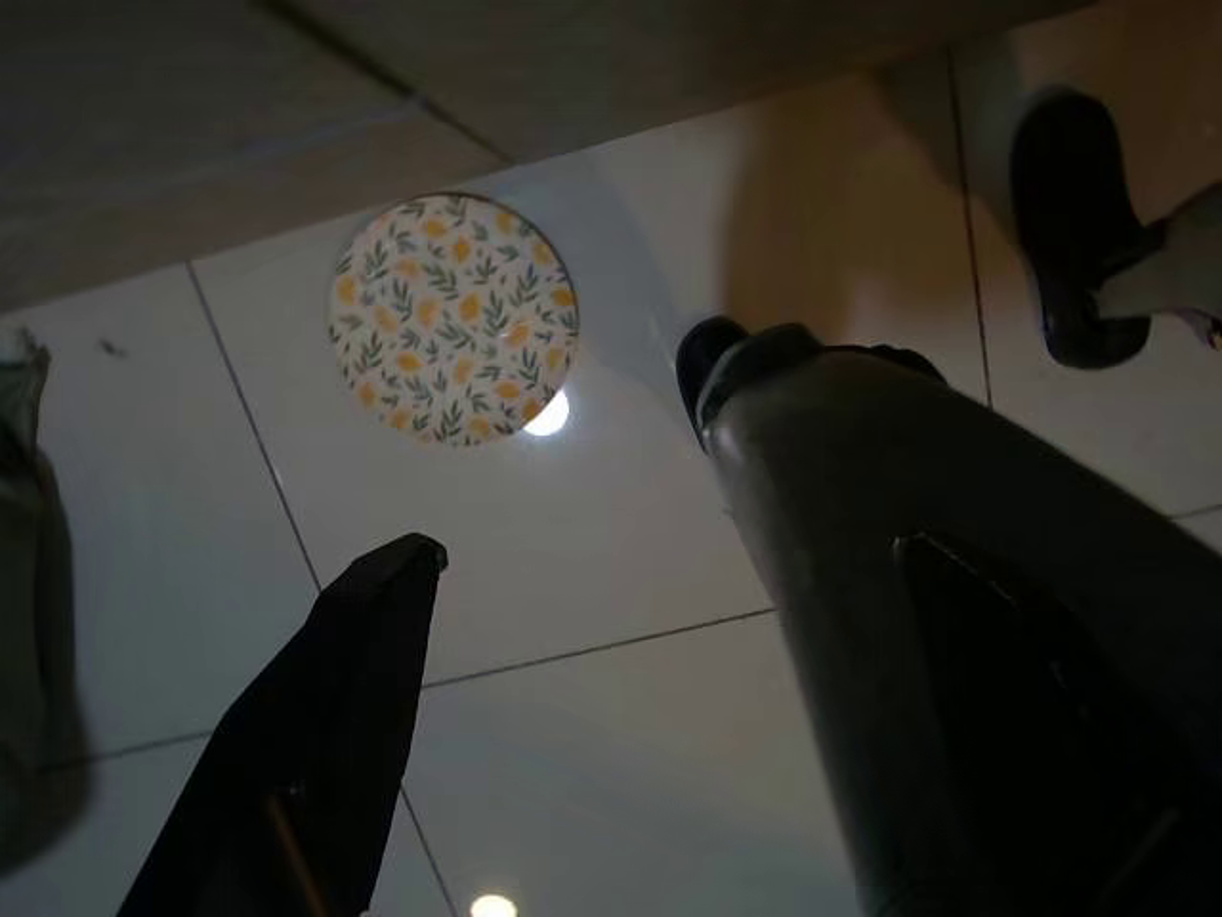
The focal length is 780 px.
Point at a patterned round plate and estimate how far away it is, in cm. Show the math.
Location: (451, 325)
Opposite edges: (339, 358), (570, 280)
Apparent size = √((570 − 339)² + (358 − 280)²) = 244 px
Actual size ≈ 19.5 cm
Depth = focal length × actual size ÷ apparent size = 780 × 19.5 ÷ 244 = 62.3 cm
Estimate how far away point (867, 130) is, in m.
0.566
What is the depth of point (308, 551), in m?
0.666
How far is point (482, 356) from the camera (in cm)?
61.8
